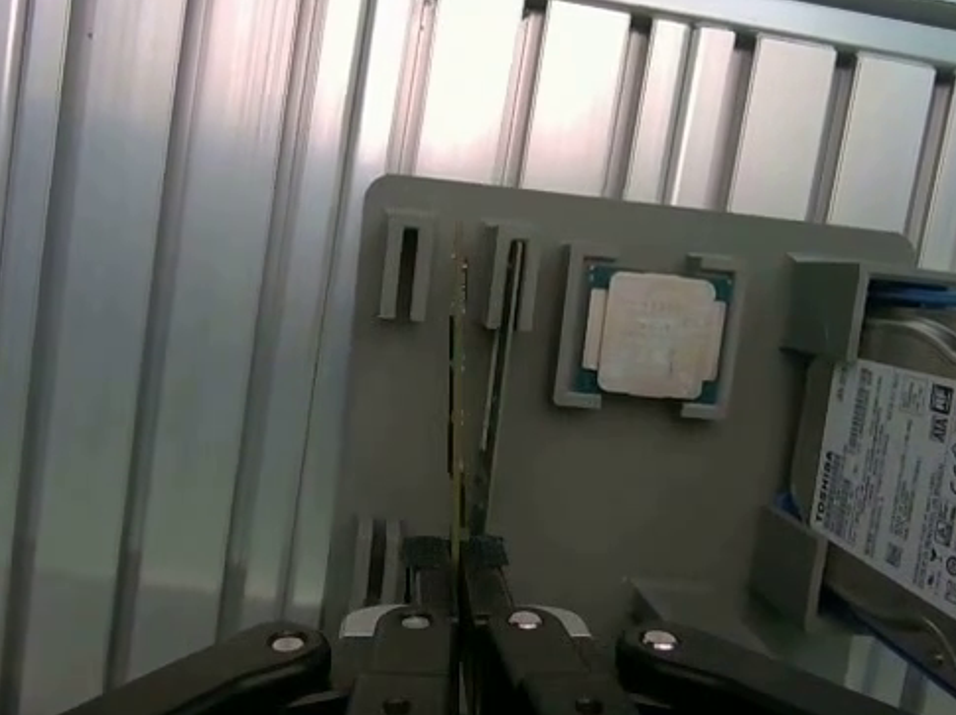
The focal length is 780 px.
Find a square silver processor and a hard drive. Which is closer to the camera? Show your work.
Square silver processor: pixel (655, 337), depth ~ 27.2 cm
Hard drive: pixel (911, 473), depth ~ 22.3 cm
Comparison: 22.3 < 27.2
Answer: hard drive
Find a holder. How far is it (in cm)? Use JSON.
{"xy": [614, 513], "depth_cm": 28.9}
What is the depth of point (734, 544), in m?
0.293
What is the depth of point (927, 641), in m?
0.214
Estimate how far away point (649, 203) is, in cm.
28.1
